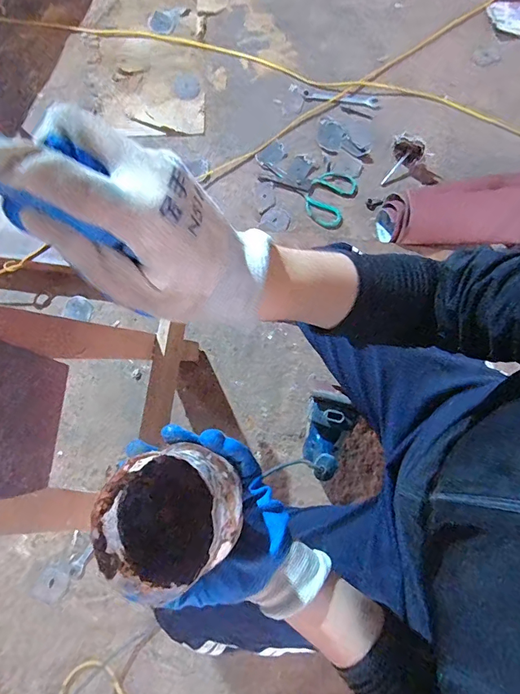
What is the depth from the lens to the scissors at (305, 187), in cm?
96.7
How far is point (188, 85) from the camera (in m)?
1.041
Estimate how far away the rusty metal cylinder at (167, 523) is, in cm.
29.9
